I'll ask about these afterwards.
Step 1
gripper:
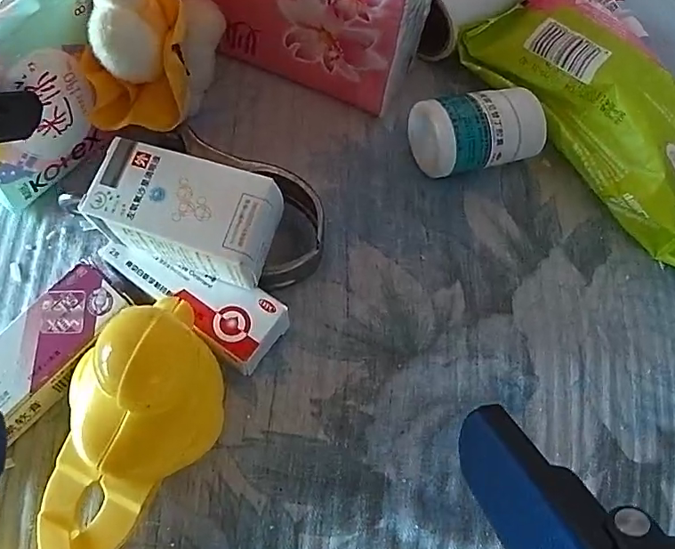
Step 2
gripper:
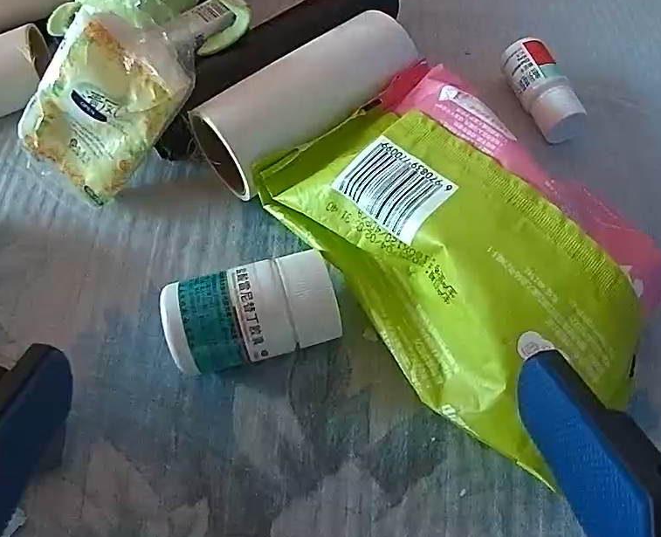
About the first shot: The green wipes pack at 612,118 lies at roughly 23.1 cm from the camera.
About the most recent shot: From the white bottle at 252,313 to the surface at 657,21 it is 33.7 cm.
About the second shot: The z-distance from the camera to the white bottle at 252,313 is 17.8 cm.
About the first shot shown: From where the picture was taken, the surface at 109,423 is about 15.6 cm away.
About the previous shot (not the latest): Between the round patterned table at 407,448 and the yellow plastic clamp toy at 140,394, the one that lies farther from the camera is the round patterned table.
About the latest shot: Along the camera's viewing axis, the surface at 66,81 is 19.5 cm out.
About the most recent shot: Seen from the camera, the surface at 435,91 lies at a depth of 20.2 cm.
